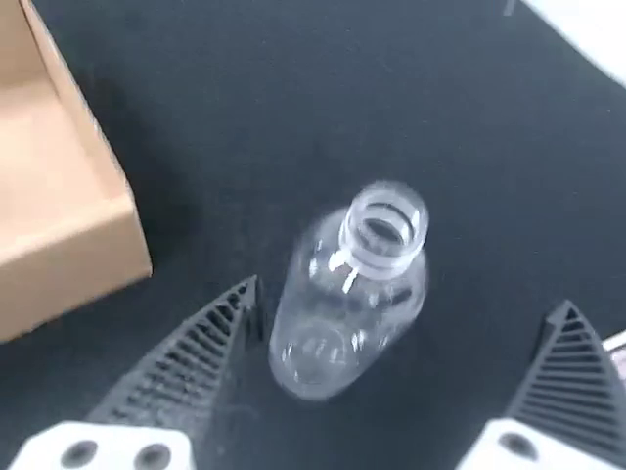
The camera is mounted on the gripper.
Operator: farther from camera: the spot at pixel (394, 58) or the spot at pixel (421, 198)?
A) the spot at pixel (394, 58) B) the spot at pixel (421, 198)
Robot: A) the spot at pixel (394, 58)
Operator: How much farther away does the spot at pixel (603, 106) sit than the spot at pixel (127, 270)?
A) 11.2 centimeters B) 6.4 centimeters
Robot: A) 11.2 centimeters
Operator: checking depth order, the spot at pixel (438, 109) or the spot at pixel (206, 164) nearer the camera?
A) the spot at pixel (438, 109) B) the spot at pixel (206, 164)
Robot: B) the spot at pixel (206, 164)
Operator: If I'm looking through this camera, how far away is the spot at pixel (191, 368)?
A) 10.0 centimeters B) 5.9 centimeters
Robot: A) 10.0 centimeters
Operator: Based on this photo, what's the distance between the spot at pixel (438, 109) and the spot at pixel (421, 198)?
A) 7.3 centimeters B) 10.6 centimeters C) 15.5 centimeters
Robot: A) 7.3 centimeters
